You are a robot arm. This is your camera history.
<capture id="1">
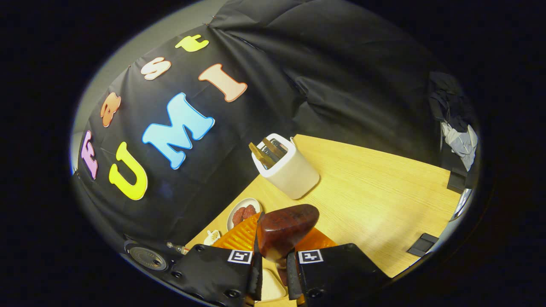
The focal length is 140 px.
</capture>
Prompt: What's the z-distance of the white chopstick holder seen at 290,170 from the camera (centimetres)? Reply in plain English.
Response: From the lens, the white chopstick holder seen at 290,170 is about 34.2 centimetres away.

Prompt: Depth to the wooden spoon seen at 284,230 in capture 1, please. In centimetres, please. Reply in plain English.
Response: The depth of the wooden spoon seen at 284,230 in capture 1 is 6.3 centimetres.

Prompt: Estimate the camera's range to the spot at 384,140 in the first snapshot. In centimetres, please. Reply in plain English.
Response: Relative to the camera, the spot at 384,140 in the first snapshot sits at a depth of 60.7 centimetres.

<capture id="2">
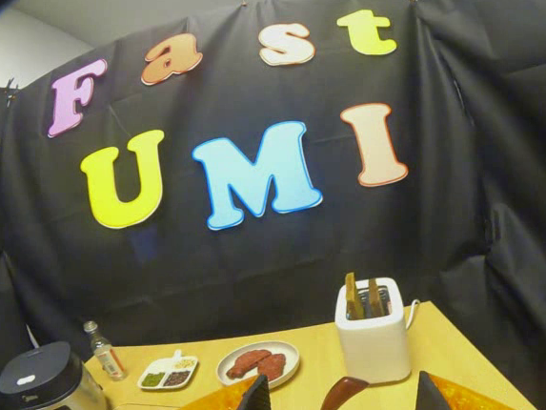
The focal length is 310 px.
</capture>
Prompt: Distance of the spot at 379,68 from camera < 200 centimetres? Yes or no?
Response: yes

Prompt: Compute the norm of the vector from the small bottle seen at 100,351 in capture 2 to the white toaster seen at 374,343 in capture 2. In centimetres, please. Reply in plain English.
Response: The distance separating the small bottle seen at 100,351 in capture 2 and the white toaster seen at 374,343 in capture 2 is roughly 73.0 centimetres.

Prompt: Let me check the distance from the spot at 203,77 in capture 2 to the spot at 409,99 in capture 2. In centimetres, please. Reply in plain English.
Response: distance from the spot at 203,77 in capture 2 to the spot at 409,99 in capture 2 is roughly 73.4 centimetres

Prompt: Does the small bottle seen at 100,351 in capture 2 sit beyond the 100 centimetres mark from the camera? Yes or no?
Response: no

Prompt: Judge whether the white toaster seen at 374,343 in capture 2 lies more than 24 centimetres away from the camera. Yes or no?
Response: yes

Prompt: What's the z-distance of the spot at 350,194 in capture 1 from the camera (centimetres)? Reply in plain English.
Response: The photo places the spot at 350,194 in capture 1 at a depth of 29.6 centimetres.

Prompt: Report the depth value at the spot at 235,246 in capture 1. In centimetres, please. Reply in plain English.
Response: The distance from the camera to the spot at 235,246 in capture 1 is 7.7 centimetres.

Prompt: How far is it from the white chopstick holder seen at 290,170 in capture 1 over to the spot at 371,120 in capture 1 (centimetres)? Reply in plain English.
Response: The distance of the white chopstick holder seen at 290,170 in capture 1 from the spot at 371,120 in capture 1 is about 63.5 centimetres.

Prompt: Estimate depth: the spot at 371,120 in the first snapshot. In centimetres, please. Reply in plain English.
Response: Along the camera's viewing axis, the spot at 371,120 in the first snapshot is 59.8 centimetres out.

